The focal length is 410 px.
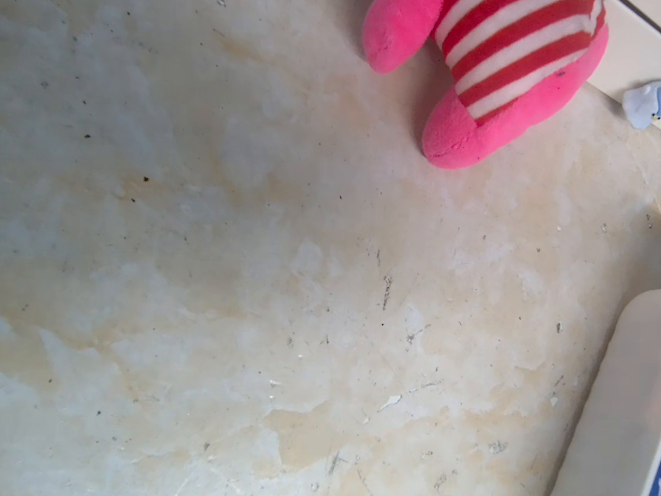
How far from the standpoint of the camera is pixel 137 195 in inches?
7.36

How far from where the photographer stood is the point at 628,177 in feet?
0.911

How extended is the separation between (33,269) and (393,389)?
15.7 centimetres

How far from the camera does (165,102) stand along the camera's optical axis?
0.635 ft

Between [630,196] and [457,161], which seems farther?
[630,196]

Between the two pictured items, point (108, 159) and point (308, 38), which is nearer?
point (108, 159)

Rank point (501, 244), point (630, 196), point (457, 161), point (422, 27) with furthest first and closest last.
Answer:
1. point (630, 196)
2. point (501, 244)
3. point (457, 161)
4. point (422, 27)

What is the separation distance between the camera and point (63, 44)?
0.186 meters

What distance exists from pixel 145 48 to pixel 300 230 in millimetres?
91

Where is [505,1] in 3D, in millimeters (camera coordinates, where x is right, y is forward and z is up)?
(69, 160, 90)

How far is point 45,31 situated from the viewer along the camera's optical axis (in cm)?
18.5

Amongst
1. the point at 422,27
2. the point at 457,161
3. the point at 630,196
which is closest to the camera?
the point at 422,27

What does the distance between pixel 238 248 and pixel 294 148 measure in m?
0.052

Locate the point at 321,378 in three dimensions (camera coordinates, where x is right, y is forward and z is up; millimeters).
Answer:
(-3, 200, -61)

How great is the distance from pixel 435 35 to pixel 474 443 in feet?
0.672

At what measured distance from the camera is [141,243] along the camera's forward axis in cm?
18.5

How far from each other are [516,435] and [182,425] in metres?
0.187

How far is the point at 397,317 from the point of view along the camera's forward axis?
0.701ft

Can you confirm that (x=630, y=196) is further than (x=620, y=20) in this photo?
Yes

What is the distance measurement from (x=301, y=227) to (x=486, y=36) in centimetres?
11.1

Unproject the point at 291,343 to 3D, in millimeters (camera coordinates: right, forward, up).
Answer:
(-17, 197, -43)

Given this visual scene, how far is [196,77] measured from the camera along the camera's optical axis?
19.8cm

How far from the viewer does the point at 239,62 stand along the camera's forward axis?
204 millimetres
